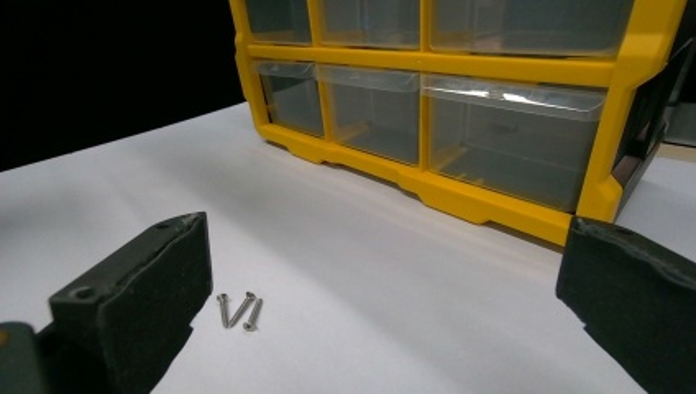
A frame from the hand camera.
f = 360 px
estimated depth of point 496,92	22.0 cm.
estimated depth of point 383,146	33.2 cm.
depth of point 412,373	17.4 cm.
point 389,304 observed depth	21.3 cm.
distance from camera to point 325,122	37.0 cm.
